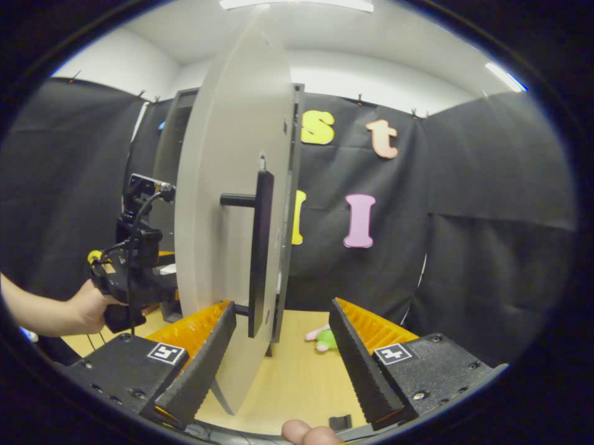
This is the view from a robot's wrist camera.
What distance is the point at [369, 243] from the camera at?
92.7 centimeters
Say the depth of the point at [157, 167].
37.3 centimeters
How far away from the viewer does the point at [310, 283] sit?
93.0 centimeters
